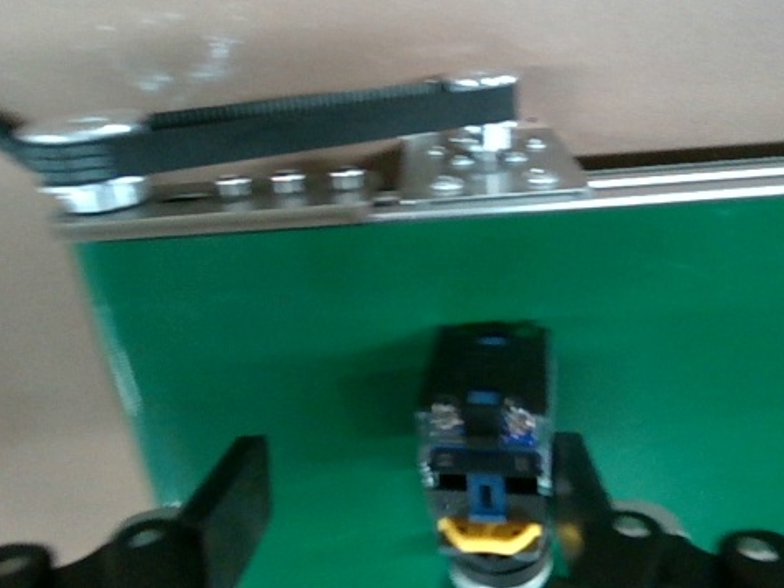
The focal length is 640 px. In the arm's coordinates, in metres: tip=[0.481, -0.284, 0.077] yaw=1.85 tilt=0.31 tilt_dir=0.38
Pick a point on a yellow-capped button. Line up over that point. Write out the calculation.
Yellow-capped button: at (485, 430)
Spot straight below the gripper: (412, 416)
Offset right in the picture ≈ 0.019 m
Offset up in the picture ≈ 0.015 m (measured in the arm's xy plane; from this camera angle, the point appears below the landing spot)
Picture right, in the arm's axes = (cos(yaw), sin(yaw)) = (cos(1.85), sin(1.85)) = (-0.276, 0.961)
Picture up, in the arm's axes = (-sin(yaw), cos(yaw)) = (-0.961, -0.276)
Move = offset right × picture right + offset up × picture up = 0.019 × (-0.276, 0.961) + 0.015 × (-0.961, -0.276) = (-0.020, 0.014) m
Target = tip + move = (0.481, -0.284) + (-0.020, 0.014) = (0.461, -0.270) m
Length of the move = √((-0.020)² + 0.014²) = 0.024 m
Already lined up (within 0.02 m)? 0.024 ≥ 0.02, so no
